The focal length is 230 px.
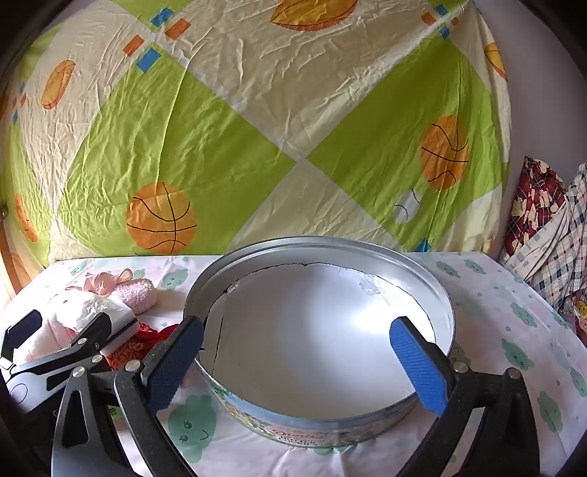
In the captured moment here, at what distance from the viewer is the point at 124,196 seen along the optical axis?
0.307 metres

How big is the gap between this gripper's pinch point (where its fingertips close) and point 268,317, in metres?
0.141

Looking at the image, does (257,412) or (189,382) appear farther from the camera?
(189,382)

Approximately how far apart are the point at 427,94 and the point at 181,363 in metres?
0.512

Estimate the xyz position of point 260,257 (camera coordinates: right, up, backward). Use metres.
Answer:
(-0.050, -0.007, -0.318)

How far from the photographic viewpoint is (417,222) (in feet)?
1.359

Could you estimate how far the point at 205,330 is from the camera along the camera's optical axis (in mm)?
227

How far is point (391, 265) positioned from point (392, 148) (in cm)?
21.7

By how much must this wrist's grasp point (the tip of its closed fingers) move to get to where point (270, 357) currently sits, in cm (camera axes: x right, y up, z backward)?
(-2.7, -6.9, -8.0)

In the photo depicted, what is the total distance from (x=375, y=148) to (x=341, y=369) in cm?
34.9

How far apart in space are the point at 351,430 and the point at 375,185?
38.1 centimetres

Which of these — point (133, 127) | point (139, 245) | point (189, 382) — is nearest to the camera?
point (189, 382)

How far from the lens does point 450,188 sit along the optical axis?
38.0 cm

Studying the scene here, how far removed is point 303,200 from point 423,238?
0.900 feet

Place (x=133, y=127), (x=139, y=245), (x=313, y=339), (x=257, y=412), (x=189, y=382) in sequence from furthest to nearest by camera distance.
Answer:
(x=139, y=245), (x=133, y=127), (x=313, y=339), (x=189, y=382), (x=257, y=412)

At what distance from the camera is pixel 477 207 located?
388 mm

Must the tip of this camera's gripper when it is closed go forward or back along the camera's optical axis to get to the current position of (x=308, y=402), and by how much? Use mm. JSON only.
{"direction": "forward", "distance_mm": 36}

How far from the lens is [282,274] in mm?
329

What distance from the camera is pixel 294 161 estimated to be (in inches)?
13.33

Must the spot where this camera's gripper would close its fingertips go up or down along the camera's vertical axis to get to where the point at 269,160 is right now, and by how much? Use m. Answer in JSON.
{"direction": "up", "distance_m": 0.180}

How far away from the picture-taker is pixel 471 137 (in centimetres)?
32.7

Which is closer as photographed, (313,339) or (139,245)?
(313,339)

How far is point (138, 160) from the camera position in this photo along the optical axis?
0.284 m

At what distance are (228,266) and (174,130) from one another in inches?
9.11

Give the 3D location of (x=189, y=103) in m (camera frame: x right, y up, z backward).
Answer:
(-0.162, 0.227, -0.260)

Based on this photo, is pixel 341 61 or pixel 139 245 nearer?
pixel 341 61

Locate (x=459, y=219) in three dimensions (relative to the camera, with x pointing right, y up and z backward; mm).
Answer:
(372, 76, -413)
